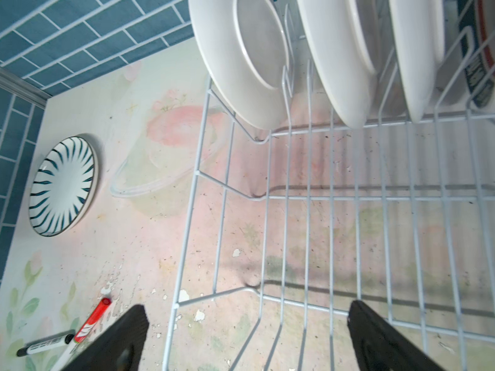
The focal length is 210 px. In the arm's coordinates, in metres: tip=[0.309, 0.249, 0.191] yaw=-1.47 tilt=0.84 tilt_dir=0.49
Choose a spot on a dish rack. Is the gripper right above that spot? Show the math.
Dish rack: at (482, 194)
Spot straight below the gripper: (300, 281)
Offset right in the image ≈ 0.186 m
Offset up in the image ≈ 0.083 m
Image right, in the arm's axes = (cos(yaw), sin(yaw)) = (cos(-1.47), sin(-1.47)) = (0.101, -0.995)
Image up, in the arm's axes = (-sin(yaw), cos(yaw)) = (0.995, 0.101)
Move = offset right × image right + offset up × image up = 0.186 × (0.101, -0.995) + 0.083 × (0.995, 0.101) = (0.101, -0.177) m
Goal = tip + move = (0.309, 0.249) + (0.101, -0.177) = (0.410, 0.072) m
Distance to move = √(0.101² + (-0.177)²) = 0.204 m
Lined up (within 0.02 m)? 0.204 ≥ 0.02, so no
